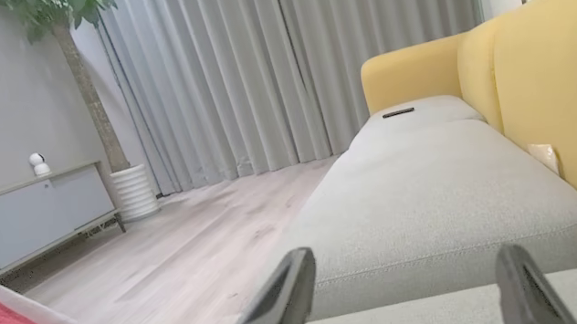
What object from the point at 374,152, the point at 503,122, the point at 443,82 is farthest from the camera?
the point at 443,82

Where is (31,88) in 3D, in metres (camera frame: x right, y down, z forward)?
(-1.629, -0.452, 3.443)

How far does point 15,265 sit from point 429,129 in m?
2.17

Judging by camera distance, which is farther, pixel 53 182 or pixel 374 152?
pixel 53 182

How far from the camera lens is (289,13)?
385.0 cm

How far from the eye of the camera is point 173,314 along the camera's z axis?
159.7 cm

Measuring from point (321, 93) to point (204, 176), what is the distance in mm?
1299

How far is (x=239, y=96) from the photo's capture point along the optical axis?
13.392 feet

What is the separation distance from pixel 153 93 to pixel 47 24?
907 mm

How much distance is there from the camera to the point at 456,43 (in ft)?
8.80

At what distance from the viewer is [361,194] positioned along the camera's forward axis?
88.9 cm

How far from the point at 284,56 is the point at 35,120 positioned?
1780mm

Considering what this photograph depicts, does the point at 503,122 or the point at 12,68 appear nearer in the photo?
the point at 503,122

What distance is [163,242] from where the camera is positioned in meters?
2.67

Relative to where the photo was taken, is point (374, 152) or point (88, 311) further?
point (88, 311)

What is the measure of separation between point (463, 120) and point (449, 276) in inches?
42.03

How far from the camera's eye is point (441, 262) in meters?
0.58

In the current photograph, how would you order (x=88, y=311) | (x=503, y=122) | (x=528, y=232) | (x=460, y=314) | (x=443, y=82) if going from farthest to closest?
(x=443, y=82) > (x=88, y=311) > (x=503, y=122) > (x=528, y=232) > (x=460, y=314)

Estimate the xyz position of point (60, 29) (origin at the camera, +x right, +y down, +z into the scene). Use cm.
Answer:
(-150.4, -87.7, 361.1)

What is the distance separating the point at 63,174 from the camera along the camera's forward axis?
2984 millimetres

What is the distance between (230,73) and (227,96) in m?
0.19

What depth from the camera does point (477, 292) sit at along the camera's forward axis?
40.0cm

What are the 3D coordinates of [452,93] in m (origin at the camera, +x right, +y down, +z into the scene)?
(1.007, -0.439, 2.729)
